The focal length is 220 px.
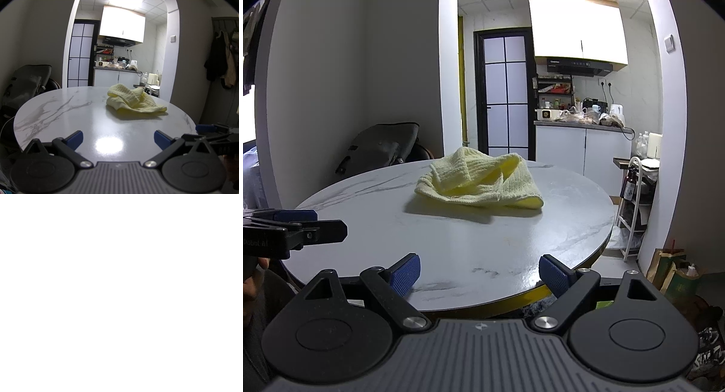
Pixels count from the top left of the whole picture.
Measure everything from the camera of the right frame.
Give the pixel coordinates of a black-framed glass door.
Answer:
[505, 93]

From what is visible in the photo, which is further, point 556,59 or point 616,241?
point 556,59

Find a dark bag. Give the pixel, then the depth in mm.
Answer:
[379,149], 864 mm

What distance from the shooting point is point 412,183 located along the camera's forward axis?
1.354ft

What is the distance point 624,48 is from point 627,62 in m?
0.163

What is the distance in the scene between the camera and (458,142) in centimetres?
119.4

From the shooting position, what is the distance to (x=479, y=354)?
0.045 meters

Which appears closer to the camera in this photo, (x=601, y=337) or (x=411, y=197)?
(x=601, y=337)

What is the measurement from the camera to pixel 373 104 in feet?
3.372

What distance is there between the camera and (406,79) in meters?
0.935

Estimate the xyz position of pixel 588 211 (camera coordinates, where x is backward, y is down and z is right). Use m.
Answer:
(-0.264, 0.009, 0.138)

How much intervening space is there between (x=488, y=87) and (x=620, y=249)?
88.66 inches

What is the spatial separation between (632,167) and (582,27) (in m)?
1.587

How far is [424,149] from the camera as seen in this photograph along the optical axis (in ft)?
3.200

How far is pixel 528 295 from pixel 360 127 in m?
1.228

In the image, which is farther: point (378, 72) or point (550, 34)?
point (550, 34)

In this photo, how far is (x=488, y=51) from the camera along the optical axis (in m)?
2.274

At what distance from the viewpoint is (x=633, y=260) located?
3.895ft

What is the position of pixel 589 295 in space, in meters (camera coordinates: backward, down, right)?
(-0.073, 0.034, 0.041)
